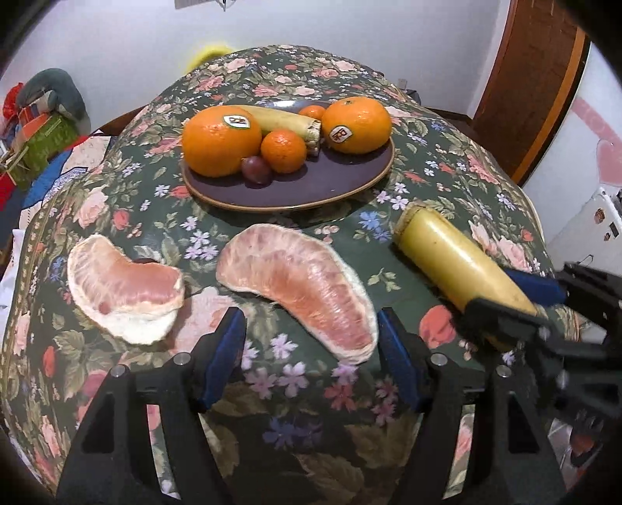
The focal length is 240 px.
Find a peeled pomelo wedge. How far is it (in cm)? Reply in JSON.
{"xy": [279, 263], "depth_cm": 12.3}
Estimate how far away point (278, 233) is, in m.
0.13
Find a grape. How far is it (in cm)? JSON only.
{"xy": [255, 171], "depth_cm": 16.8}
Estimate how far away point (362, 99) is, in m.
0.17
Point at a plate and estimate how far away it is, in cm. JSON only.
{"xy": [333, 176], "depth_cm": 18.7}
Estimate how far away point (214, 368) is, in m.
0.07
